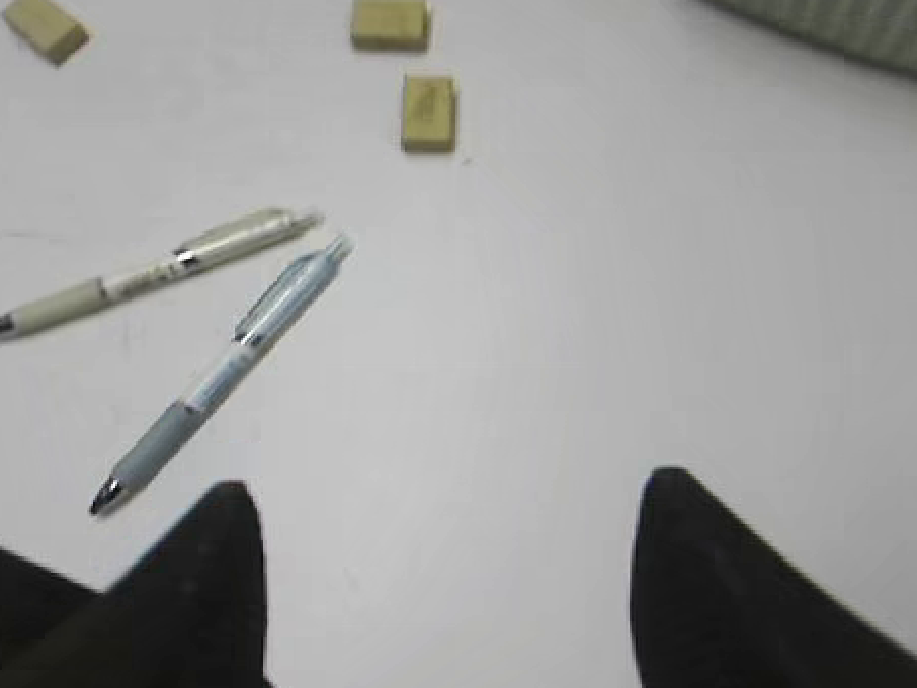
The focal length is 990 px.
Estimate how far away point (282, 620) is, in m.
0.37
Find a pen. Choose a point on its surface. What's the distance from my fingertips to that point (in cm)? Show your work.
Where the fingertips would meet: at (450, 549), depth ≈ 12.1 cm
Pen: at (314, 272), depth ≈ 39.9 cm
Ahead = object depth − fingertip depth = 39.9 − 12.1 = 27.8 cm
Right of the fingertips ≈ -5.7 cm
Down from the fingertips ≈ -5.3 cm
Total distance = √(ahead² + right² + down²) = √(27.8² + (-5.7)² + (-5.3)²) = 28.9 cm
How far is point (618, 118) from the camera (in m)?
0.42
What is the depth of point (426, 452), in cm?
38.0
